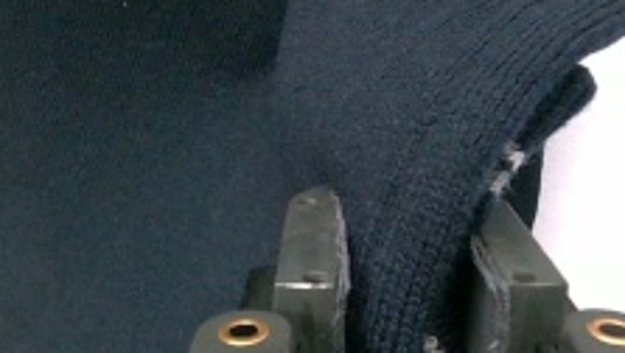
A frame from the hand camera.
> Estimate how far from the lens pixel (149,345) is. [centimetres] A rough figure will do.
roughly 18 centimetres
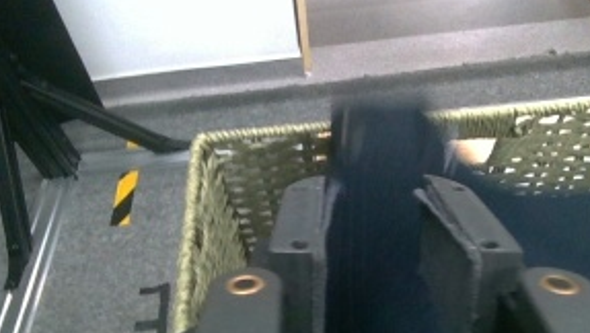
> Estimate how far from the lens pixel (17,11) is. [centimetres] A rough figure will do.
roughly 100 centimetres
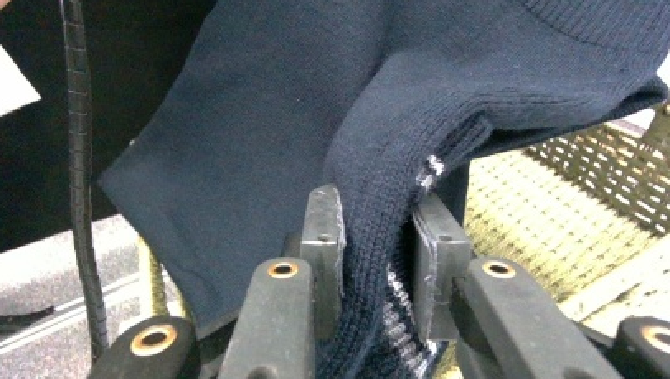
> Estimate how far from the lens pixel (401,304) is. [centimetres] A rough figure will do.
roughly 8 centimetres
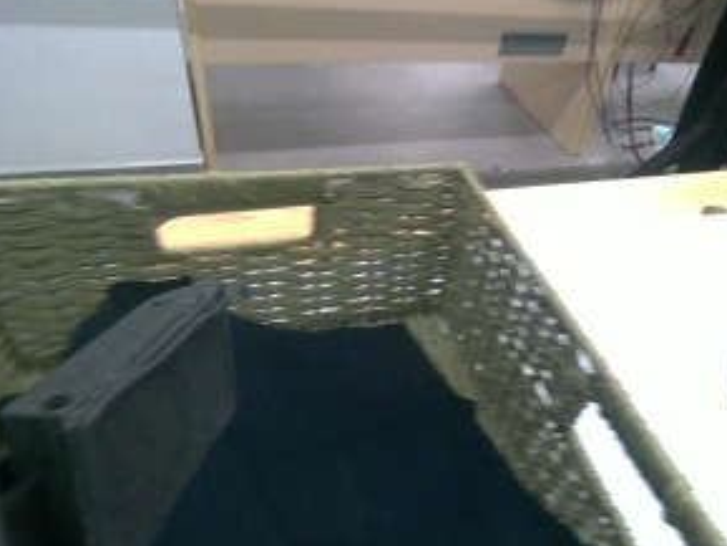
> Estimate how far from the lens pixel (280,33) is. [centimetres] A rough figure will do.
roughly 133 centimetres
